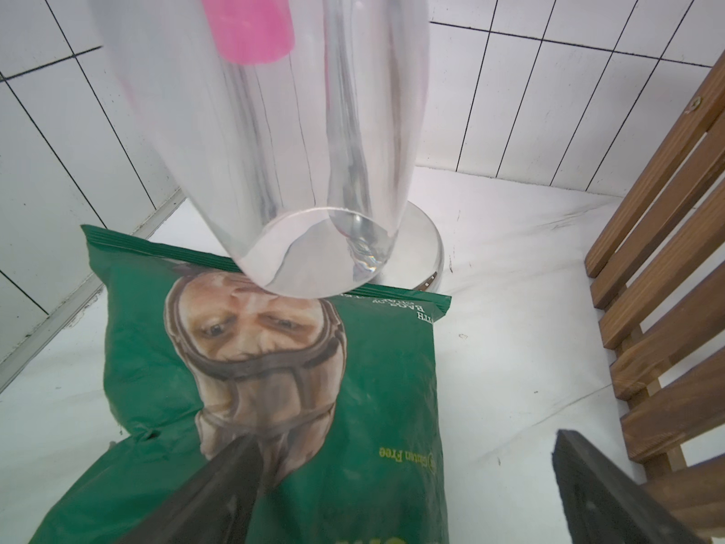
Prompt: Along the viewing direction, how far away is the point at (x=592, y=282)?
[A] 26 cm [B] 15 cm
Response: A

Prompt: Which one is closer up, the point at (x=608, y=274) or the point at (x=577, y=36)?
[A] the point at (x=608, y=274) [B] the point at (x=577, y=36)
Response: A

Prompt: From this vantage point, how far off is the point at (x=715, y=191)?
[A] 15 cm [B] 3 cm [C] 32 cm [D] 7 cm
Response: A

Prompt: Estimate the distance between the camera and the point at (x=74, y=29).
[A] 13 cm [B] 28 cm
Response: B

